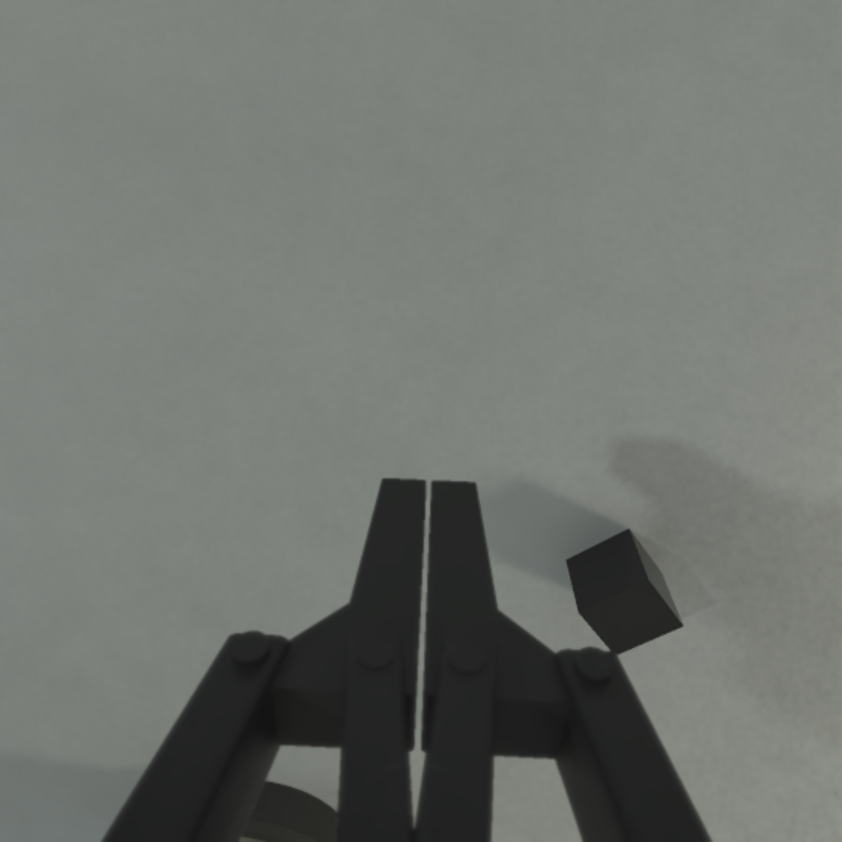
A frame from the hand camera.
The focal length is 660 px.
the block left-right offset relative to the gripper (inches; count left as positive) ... -2.2
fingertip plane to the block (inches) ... 2.0
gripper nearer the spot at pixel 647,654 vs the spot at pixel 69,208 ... spot at pixel 69,208
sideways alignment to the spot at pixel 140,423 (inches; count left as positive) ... 3.4
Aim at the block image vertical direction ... down
